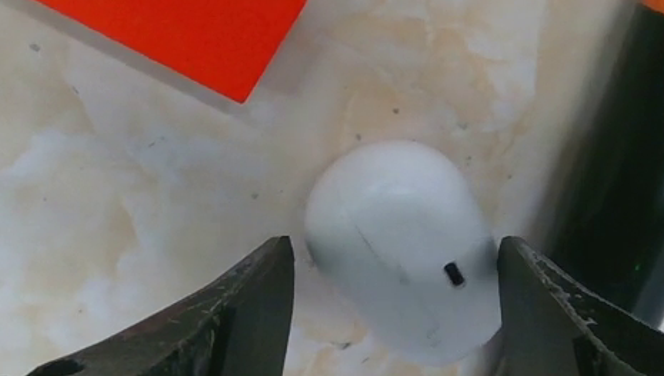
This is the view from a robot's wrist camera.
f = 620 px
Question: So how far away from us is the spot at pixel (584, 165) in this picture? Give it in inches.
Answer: 5.6 in

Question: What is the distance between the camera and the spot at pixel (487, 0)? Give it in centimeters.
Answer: 13.3 cm

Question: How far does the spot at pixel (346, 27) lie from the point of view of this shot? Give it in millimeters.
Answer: 132 mm

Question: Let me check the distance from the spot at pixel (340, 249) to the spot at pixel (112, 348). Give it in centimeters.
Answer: 6.3 cm

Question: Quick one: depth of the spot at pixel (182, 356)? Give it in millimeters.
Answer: 84 mm

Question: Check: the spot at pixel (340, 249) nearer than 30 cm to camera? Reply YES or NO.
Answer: YES

